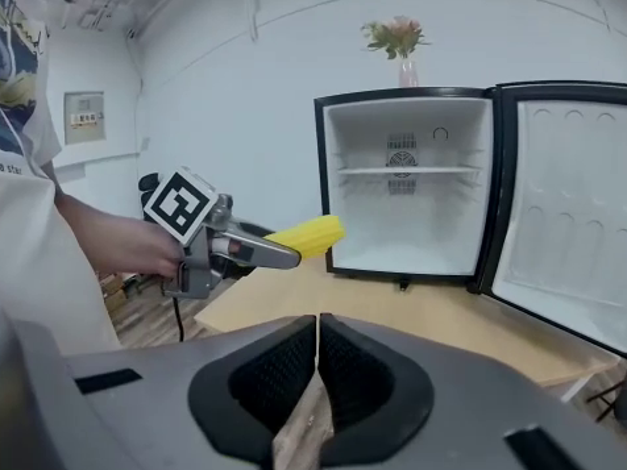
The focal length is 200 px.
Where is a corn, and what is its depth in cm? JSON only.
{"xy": [306, 232], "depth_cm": 26.2}
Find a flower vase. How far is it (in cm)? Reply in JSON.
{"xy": [398, 42], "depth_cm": 44.1}
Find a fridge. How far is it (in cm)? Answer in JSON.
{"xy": [403, 184], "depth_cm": 61.1}
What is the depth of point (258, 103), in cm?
123.2
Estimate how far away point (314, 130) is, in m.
1.17
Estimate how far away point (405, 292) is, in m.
0.47
